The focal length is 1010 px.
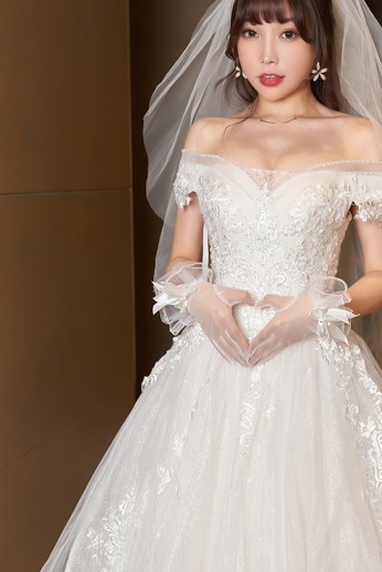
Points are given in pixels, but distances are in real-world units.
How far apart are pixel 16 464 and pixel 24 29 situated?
3.55 ft

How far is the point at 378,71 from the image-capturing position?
2233 mm

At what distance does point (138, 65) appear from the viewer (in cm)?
470

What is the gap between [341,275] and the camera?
8.07ft

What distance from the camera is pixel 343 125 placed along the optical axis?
2.21 m

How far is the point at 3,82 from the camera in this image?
2453 mm

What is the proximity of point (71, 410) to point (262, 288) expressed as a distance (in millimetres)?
995

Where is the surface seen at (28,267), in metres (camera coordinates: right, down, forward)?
(-0.41, -0.04, 2.60)

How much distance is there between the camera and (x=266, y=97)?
2235 mm

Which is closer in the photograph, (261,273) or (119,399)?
(261,273)

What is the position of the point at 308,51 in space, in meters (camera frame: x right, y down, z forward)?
(0.25, -0.49, 2.16)

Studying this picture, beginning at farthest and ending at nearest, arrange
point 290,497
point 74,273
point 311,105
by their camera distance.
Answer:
point 74,273 > point 311,105 > point 290,497

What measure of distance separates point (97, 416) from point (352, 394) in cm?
129

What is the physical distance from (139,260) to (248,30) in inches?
106

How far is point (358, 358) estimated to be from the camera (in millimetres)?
2126

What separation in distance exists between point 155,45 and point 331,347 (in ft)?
9.50

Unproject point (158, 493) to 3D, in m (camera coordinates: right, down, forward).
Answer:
(-0.07, 0.42, 2.04)

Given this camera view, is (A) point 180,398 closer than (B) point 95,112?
Yes

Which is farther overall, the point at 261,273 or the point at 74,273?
the point at 74,273

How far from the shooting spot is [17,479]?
2.53 meters

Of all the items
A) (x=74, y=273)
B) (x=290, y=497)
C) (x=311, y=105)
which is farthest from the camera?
(x=74, y=273)

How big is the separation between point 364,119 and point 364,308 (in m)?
0.42

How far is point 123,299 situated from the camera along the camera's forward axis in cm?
343
